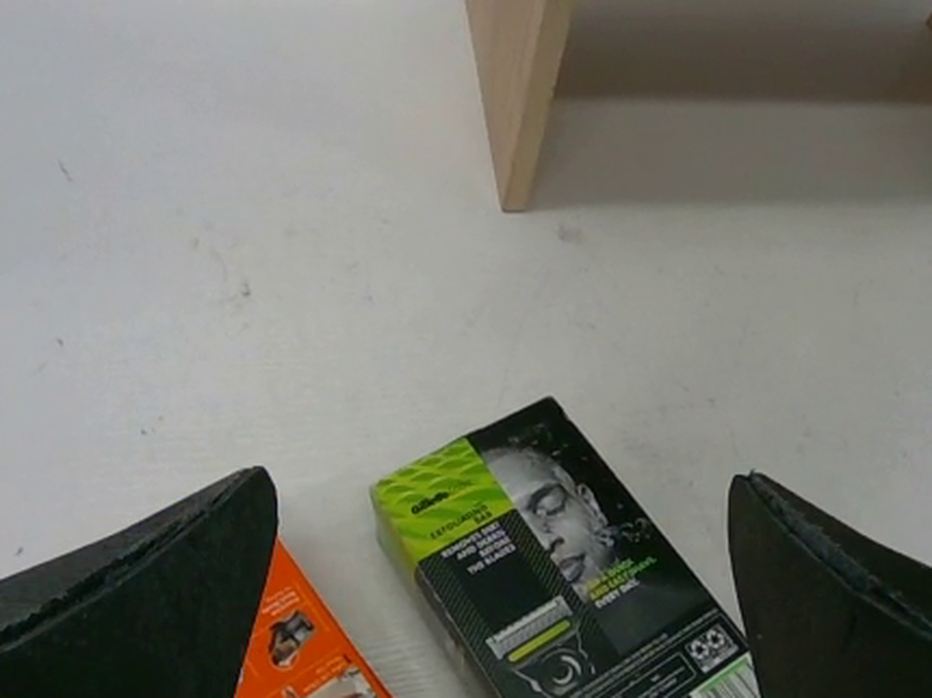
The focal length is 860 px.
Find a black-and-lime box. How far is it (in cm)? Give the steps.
Pixel: (612, 660)
Opposite edges: (491, 684), (679, 557)
Size in pixels = √((679 − 491)² + (684 − 557)²) = 227 px
Real size ≈ 9.4 cm
Depth = focal length × real size ÷ size in pixels = 860 × 9.4 ÷ 227 = 35.6 cm
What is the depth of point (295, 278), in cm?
47.6
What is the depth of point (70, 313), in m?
0.444
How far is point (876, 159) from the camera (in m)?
0.605
